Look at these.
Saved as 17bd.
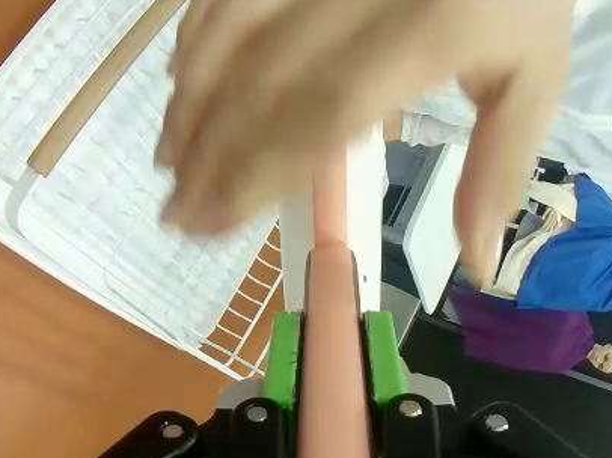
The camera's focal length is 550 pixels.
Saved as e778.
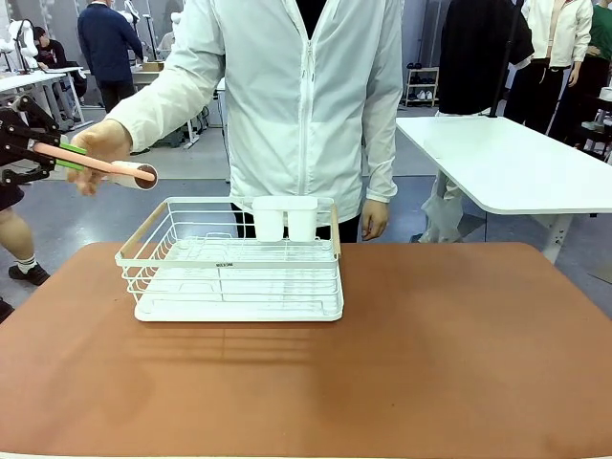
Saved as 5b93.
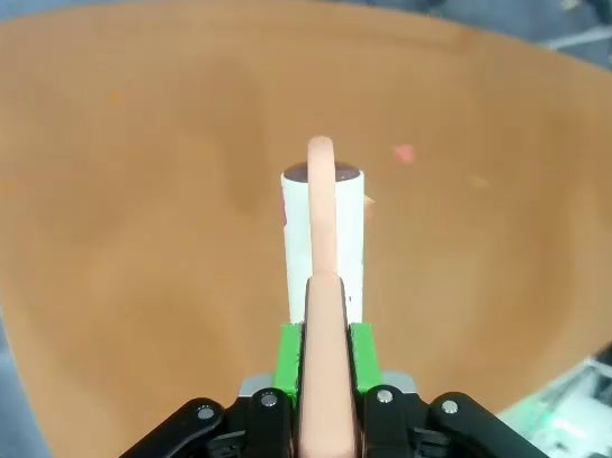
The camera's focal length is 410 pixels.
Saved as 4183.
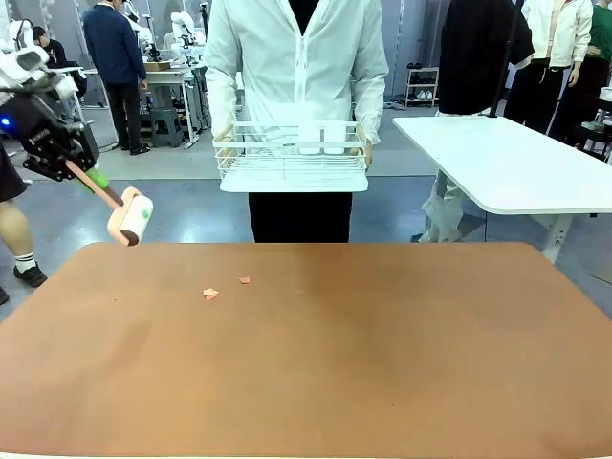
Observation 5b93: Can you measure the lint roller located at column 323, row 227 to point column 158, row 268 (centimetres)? Around 25.0 centimetres
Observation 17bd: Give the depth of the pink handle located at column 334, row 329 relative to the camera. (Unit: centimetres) Around 13.4 centimetres
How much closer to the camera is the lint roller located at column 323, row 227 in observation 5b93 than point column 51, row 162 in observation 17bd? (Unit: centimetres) 8.8 centimetres
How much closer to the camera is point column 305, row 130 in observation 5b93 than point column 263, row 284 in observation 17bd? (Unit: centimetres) 36.9 centimetres
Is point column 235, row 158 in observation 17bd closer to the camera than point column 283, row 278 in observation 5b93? Yep
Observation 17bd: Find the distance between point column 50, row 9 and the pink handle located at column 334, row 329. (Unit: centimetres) Around 34.8 centimetres
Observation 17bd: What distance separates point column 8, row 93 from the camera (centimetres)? Around 35.5 centimetres
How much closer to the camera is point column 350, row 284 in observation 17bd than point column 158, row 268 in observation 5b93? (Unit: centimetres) 21.8 centimetres
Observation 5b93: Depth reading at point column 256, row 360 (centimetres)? Around 41.3 centimetres
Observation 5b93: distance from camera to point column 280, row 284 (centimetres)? Around 41.6 centimetres
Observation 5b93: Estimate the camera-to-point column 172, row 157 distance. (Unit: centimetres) Around 36.7 centimetres
